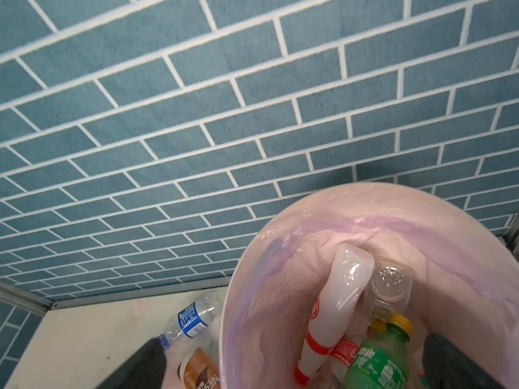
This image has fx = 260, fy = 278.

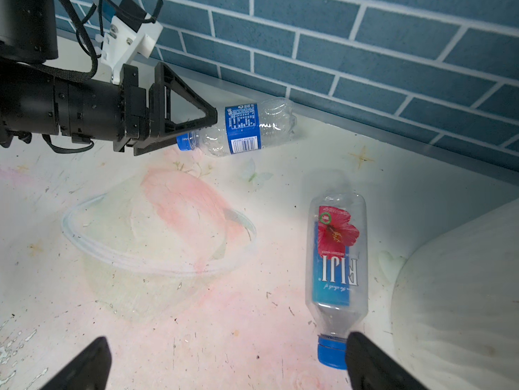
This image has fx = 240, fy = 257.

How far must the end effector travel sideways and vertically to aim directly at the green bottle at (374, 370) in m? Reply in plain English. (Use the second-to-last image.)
It needs 0.098 metres right and 0.209 metres down.
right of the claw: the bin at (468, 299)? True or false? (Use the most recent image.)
True
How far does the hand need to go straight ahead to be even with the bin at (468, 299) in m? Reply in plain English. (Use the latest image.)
0.060 metres.
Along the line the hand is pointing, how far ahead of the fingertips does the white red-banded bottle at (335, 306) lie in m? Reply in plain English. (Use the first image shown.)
Approximately 0.193 metres.
